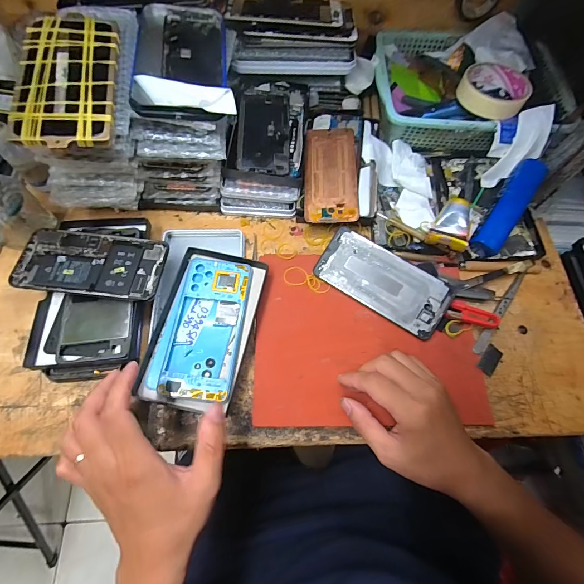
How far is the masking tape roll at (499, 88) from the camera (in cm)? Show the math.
Opposite edges: (455, 91), (532, 91)
Real span ~ 10.5 cm
Span in the image = 532 - 455 = 77 px
Focal length ~ 330 px
Distance from the camera = focal length * real span / span in the image = 330 * 10.5 / 77 = 45.0 cm
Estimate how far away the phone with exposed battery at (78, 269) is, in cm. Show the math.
Opposite edges: (18, 258), (161, 272)
Real span ~ 16.2 cm
Span in the image = sqrt((161 - 18)**2 + (272 - 258)**2) = 144 px
Distance from the camera = focal length * real span / span in the image = 330 * 16.2 / 144 = 37.1 cm
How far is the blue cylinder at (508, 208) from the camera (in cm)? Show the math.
Opposite edges: (538, 159), (478, 256)
Real span ~ 14.7 cm
Span in the image = sqrt((538 - 478)**2 + (256 - 159)**2) = 114 px
Distance from the camera = focal length * real span / span in the image = 330 * 14.7 / 114 = 42.6 cm
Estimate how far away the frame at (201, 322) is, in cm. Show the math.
Opposite edges: (209, 258), (180, 405)
Real span ~ 16.3 cm
Span in the image = sqrt((209 - 180)**2 + (405 - 258)**2) = 150 px
Distance from the camera = focal length * real span / span in the image = 330 * 16.3 / 150 = 35.9 cm
